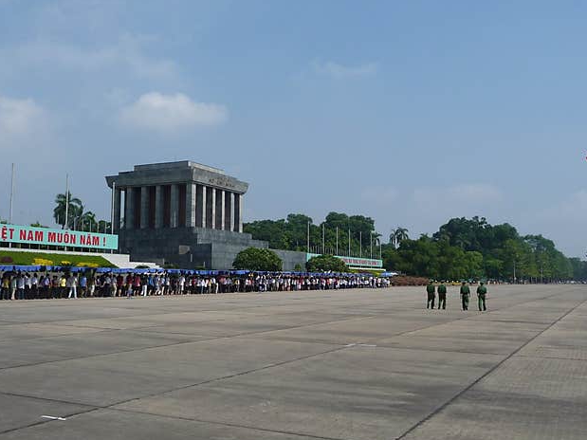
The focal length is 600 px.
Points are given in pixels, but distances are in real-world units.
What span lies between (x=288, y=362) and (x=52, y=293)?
31644 millimetres

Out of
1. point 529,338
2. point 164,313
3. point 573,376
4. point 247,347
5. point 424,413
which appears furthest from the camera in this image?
point 164,313

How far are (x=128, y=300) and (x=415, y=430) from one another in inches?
1330

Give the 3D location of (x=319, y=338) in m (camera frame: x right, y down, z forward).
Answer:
(0.71, 3.33, 16.66)

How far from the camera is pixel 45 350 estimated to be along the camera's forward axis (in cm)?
1291

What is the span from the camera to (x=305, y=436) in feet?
21.1

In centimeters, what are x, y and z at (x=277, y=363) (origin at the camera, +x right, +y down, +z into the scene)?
(-32, 287, 1175)

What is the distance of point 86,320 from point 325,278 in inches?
2163

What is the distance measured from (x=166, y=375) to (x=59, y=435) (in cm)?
386

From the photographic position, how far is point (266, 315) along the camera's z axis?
25591 millimetres

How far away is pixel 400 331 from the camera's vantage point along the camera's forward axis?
62.5 ft

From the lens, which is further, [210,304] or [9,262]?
[9,262]

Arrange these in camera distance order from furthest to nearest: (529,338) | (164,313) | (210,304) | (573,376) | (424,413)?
1. (210,304)
2. (164,313)
3. (529,338)
4. (573,376)
5. (424,413)

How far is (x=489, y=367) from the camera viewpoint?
11.8 meters

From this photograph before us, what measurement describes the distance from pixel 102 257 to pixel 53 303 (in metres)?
43.6

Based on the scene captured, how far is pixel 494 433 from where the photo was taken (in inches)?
267

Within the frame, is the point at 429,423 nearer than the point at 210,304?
Yes

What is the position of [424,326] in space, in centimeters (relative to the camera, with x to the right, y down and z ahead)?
(457, 376, 2096)

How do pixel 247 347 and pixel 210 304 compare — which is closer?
pixel 247 347

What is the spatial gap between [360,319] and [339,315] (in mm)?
2187

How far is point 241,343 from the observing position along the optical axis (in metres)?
14.9

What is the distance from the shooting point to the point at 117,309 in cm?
2771

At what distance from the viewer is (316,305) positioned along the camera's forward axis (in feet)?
112
